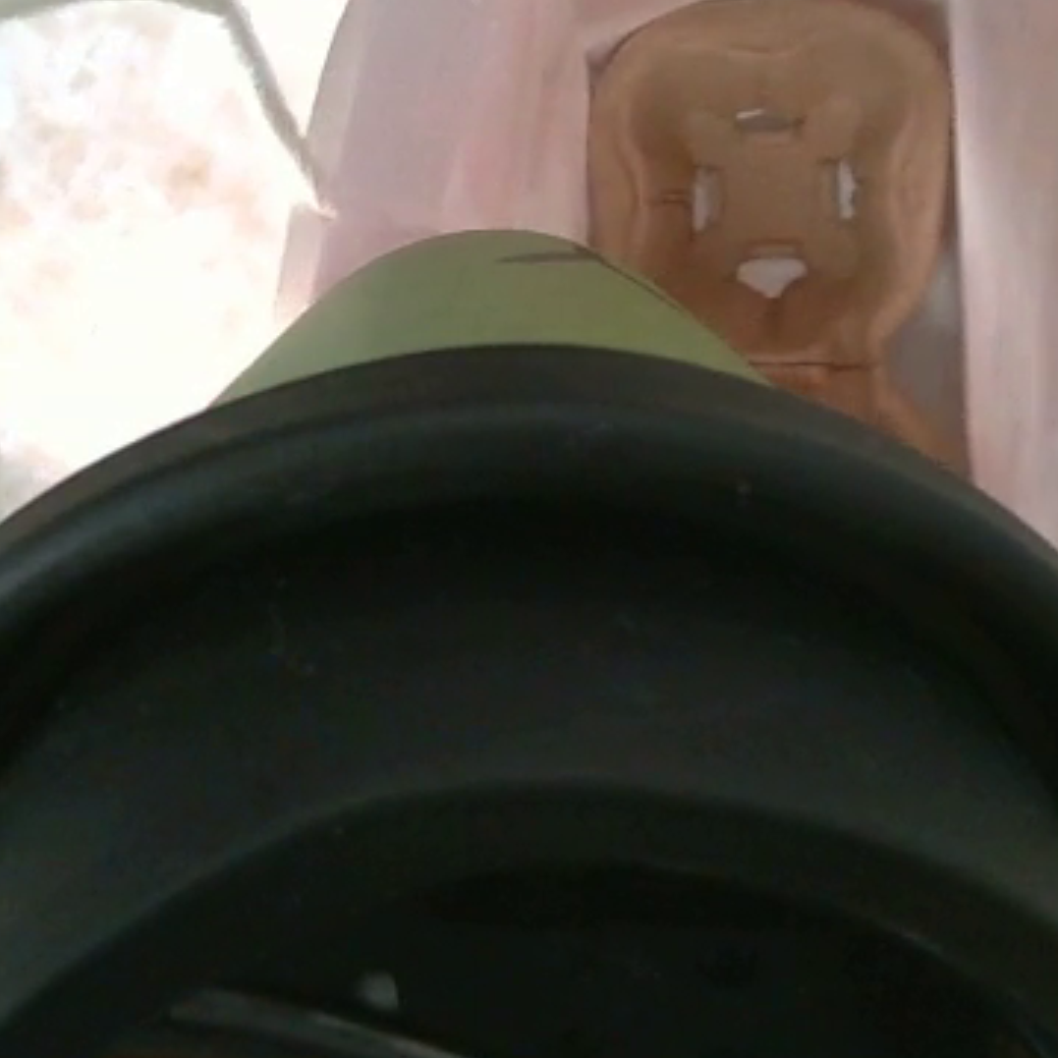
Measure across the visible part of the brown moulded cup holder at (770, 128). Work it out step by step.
Real size: about 11.6 cm
Opposite edges: (594, 230), (945, 224)
Size in the image = sqrt((945 - 594)^2 + (230 - 224)^2) = 351 px
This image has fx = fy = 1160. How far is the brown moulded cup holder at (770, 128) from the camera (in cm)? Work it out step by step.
Distance from the camera = focal length * real size / size in the image = 1160 * 11.6 / 351 = 38.3 cm
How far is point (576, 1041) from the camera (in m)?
0.07
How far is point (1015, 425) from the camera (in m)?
0.37
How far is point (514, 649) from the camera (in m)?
0.06
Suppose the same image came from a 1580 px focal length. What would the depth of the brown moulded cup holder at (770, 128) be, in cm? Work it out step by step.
Distance from the camera = focal length * real size / size in the image = 1580 * 11.6 / 351 = 52.2 cm
